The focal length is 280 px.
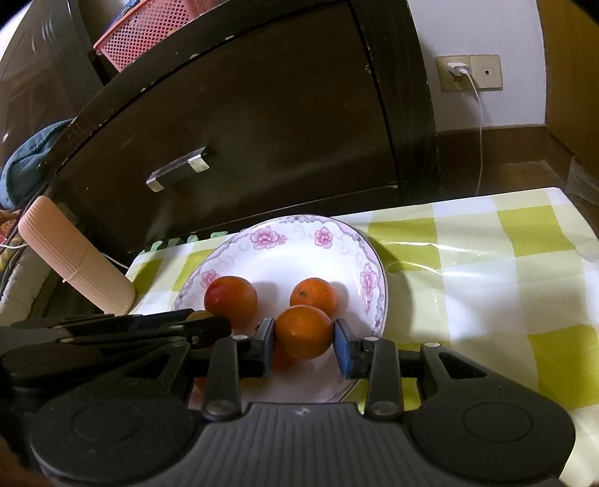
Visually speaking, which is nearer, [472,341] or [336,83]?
[472,341]

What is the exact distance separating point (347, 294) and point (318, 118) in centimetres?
16.5

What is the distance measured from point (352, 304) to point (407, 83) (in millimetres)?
195

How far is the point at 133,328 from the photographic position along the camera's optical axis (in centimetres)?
15.6

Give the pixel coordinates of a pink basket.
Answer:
(149, 26)

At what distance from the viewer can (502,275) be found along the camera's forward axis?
6.18 inches

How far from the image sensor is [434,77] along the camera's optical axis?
48.6 cm

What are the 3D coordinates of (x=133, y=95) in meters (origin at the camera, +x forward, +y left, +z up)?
(0.217, 0.178, 0.174)

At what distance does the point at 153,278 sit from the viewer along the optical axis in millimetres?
339

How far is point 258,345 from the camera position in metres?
0.11

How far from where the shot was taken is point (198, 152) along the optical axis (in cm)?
26.8

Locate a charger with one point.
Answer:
(457, 68)

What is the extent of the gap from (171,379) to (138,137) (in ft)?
1.00

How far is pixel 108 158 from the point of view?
283mm

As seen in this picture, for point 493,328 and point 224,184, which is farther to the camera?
point 224,184

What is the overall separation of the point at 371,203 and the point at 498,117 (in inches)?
22.20

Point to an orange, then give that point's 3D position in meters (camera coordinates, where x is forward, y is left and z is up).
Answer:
(304,331), at (0.131, -0.001, -0.034)

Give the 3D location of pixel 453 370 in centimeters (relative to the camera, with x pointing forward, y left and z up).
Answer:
(7.4, -4.8, -3.5)

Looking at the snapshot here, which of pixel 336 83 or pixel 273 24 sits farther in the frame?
pixel 336 83

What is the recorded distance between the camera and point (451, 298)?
170 mm

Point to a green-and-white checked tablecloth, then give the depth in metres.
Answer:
[486,262], 0.167 metres
